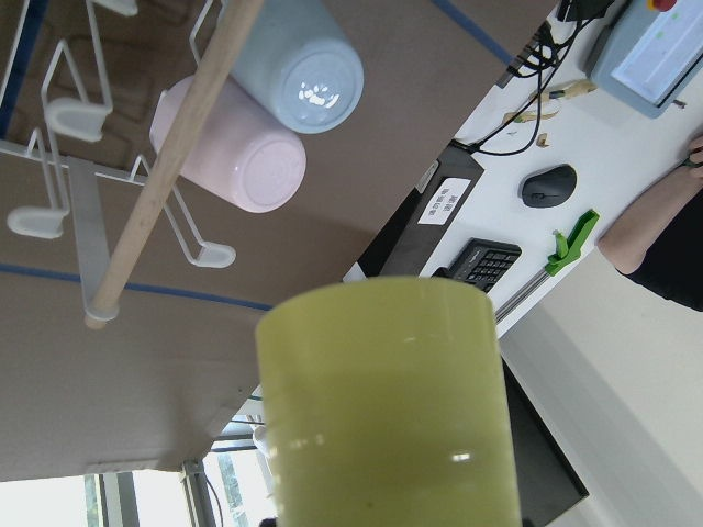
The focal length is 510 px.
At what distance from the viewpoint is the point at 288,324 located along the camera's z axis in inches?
5.53

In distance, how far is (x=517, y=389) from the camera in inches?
21.95

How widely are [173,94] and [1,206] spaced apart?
21.1 cm

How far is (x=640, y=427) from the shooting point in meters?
2.090

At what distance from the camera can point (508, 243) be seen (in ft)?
3.166

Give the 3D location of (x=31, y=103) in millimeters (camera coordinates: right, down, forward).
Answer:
(-239, -118, 376)

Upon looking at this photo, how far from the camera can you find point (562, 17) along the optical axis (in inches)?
24.53

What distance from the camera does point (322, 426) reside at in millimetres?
128

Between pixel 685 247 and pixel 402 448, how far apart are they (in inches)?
44.89

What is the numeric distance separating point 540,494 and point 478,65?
0.443 meters

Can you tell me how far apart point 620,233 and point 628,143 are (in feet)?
0.780

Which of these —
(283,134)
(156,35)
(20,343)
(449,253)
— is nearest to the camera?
(283,134)

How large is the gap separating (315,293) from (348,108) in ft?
0.633

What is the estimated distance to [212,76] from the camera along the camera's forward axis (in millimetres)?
239

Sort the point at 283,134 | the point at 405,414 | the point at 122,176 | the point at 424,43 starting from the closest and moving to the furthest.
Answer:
the point at 405,414 < the point at 283,134 < the point at 122,176 < the point at 424,43

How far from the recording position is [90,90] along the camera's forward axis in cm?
38.7

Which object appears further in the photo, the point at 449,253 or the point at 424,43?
the point at 449,253

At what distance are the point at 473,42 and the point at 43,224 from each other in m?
0.409

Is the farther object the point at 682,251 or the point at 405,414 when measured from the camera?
the point at 682,251

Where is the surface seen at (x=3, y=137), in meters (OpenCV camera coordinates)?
(-0.266, -0.095, 0.386)

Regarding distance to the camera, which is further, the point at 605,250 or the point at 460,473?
the point at 605,250

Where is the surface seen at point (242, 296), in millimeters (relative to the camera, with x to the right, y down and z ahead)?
(-135, 43, 620)

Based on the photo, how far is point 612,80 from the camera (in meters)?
0.719
